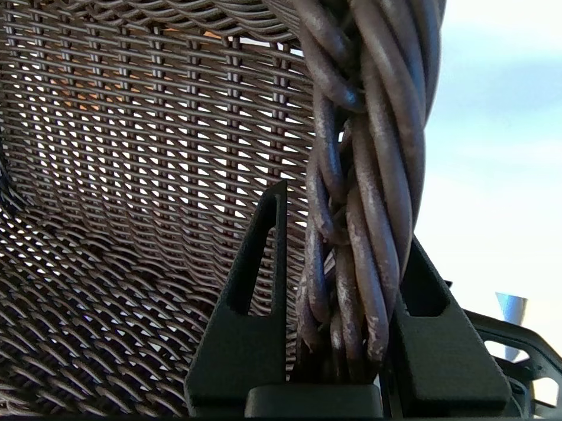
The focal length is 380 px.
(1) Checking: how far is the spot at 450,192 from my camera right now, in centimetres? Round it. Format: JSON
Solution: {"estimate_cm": 32}
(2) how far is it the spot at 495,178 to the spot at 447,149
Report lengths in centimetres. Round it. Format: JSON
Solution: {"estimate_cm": 4}
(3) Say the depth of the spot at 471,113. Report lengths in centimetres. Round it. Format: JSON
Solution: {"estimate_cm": 29}
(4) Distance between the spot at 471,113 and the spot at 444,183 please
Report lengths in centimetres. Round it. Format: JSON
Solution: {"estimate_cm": 6}
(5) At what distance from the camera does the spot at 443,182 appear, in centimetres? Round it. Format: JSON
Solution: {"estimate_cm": 32}
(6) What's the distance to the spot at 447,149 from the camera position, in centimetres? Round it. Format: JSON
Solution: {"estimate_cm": 31}
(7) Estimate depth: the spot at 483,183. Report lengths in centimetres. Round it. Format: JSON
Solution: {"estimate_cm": 30}
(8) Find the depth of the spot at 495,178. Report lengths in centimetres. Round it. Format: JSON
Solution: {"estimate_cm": 30}
